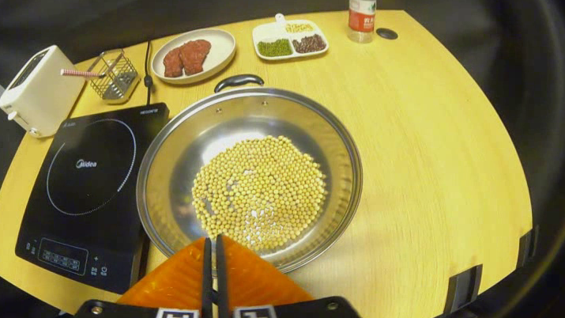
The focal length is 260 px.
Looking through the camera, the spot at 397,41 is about fifty-one centimetres away.
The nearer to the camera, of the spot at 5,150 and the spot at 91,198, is the spot at 91,198.
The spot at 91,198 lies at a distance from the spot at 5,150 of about eighty-five centimetres.
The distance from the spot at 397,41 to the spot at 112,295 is seventy-nine centimetres.
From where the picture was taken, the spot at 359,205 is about thirty-four centimetres away.
